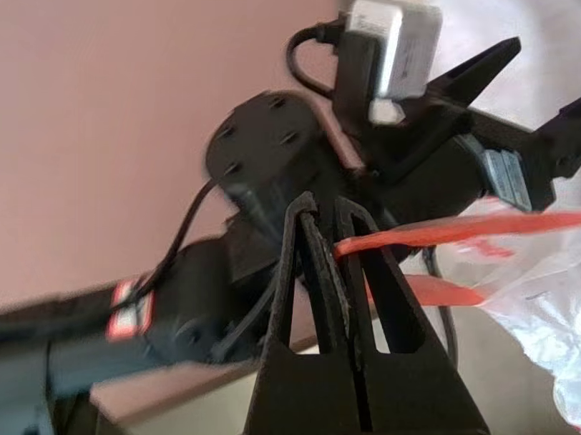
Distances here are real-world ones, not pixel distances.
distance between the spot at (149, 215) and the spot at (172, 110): 16.6 cm
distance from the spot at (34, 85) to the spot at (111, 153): 12.9 cm
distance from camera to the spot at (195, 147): 73.8 cm
